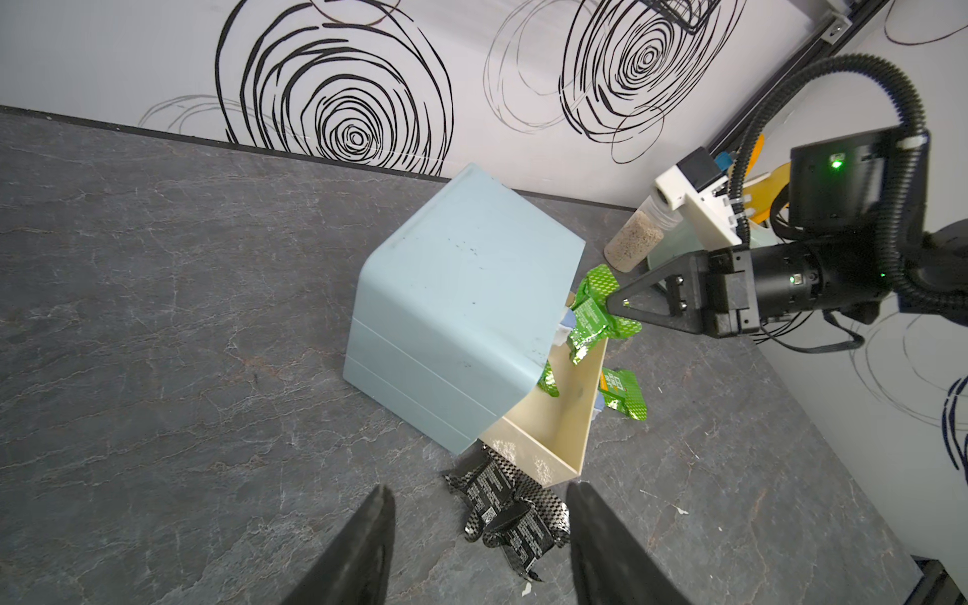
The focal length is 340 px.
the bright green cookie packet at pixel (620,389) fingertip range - 39.4 cm.
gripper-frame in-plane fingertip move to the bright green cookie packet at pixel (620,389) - 18.2 cm to the right; 20.2 cm down.
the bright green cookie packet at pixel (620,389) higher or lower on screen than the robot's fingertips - Higher.
